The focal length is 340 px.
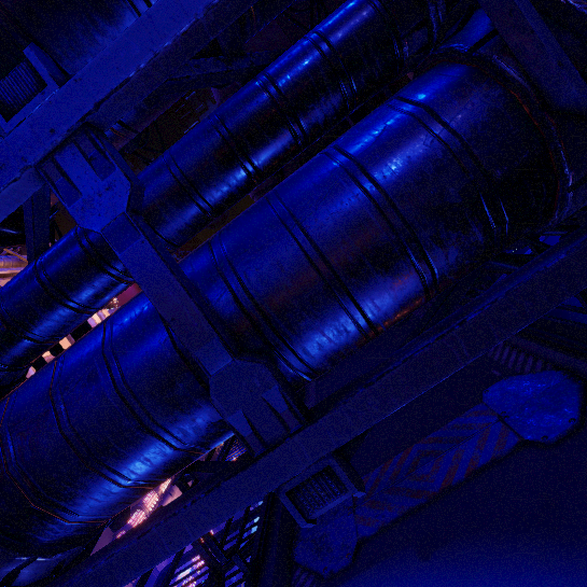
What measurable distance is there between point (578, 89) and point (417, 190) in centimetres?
79

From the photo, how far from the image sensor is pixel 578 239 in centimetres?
171

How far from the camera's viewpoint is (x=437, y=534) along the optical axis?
2.68 m

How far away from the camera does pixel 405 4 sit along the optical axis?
98.6 inches

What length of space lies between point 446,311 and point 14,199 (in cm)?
318

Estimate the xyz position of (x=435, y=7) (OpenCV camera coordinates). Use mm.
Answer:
(1022, -2063, 2495)

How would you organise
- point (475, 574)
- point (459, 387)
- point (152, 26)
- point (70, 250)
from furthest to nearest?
point (459, 387)
point (70, 250)
point (475, 574)
point (152, 26)

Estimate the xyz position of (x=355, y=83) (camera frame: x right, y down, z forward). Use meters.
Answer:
(0.49, -1.65, 2.71)

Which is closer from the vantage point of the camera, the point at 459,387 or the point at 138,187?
the point at 138,187

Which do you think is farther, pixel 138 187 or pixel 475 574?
pixel 475 574

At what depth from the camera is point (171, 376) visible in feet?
7.03

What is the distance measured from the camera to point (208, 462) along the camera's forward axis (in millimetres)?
3268

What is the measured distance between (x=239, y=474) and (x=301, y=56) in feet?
9.58

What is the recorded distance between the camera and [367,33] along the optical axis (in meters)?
2.56

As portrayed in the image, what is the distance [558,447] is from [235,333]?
8.64 ft

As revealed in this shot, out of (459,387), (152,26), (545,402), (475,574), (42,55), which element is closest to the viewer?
(152,26)

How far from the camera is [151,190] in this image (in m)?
2.77

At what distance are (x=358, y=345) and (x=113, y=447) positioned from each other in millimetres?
1735

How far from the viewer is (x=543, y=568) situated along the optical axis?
2.06 metres

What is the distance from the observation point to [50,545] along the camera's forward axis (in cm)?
254

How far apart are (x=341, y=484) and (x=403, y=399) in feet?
1.93

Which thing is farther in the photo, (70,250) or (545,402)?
(545,402)

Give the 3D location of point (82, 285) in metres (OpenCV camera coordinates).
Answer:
(-1.82, -0.06, 2.94)
